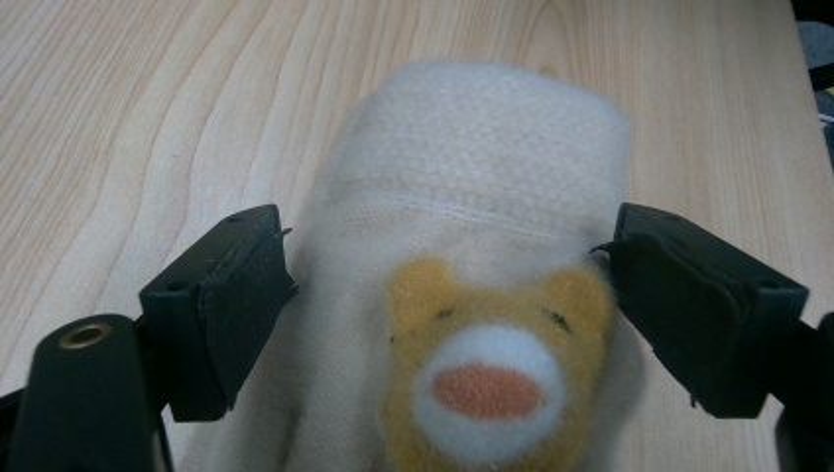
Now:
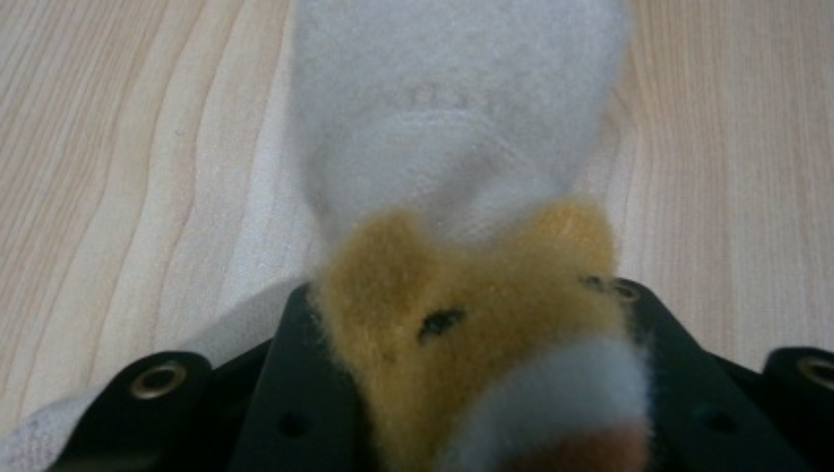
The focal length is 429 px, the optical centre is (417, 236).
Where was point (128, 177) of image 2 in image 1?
[122, 192]
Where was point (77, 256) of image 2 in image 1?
[64, 262]
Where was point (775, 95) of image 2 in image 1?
[672, 173]
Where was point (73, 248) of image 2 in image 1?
[60, 254]
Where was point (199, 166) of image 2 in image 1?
[193, 187]
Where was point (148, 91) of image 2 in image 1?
[147, 115]
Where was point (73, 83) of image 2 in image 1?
[72, 100]
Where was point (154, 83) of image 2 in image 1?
[154, 108]
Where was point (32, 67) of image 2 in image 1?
[30, 80]
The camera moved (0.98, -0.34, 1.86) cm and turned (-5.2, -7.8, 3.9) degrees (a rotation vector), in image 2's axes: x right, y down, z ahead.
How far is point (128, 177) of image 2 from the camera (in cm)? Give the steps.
In image 1: (122, 192)
Lens distortion: small
Corrected for the turn = (122, 192) rotated by (5.2, 7.8, -3.9) degrees = (195, 174)
Shift in x = 195 − 128 = 67 px
Pixels from centre = 195 − 417 = -222 px
Depth = (focal length × move right − pixels from centre × move ahead) ÷ shift = (429 × 0.98 − (-222) × 1.86) ÷ 67 = (420.42 − (-412.92)) ÷ 67 = 833.34 ÷ 67 = 12.4 cm
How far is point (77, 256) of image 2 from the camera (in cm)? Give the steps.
In image 1: (64, 262)
Lens distortion: small
Corrected for the turn = (64, 262) rotated by (5.2, 7.8, -3.9) degrees = (155, 242)
Shift in x = 155 − 77 = 78 px
Pixels from centre = 155 − 417 = -262 px
Depth = (focal length × move right − pixels from centre × move ahead) ÷ shift = (429 × 0.98 − (-262) × 1.86) ÷ 78 = (420.42 − (-487.32)) ÷ 78 = 907.74 ÷ 78 = 11.6 cm
